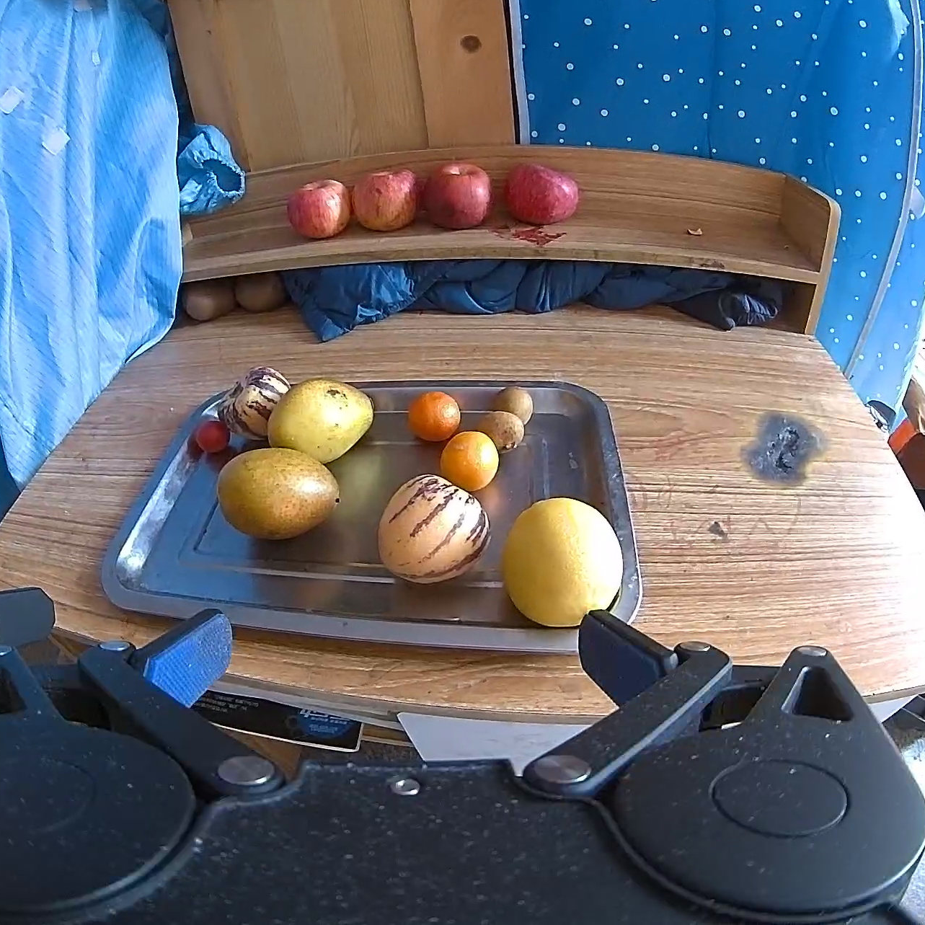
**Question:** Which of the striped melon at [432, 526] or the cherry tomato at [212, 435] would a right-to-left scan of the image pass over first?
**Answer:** the striped melon

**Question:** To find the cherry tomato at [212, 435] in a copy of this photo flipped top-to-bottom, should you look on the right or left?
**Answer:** left

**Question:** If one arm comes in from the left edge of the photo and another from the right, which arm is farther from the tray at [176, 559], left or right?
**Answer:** right

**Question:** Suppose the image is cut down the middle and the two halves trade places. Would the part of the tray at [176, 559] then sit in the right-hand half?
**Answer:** yes

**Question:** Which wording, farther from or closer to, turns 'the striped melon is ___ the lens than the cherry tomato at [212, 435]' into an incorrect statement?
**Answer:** farther from

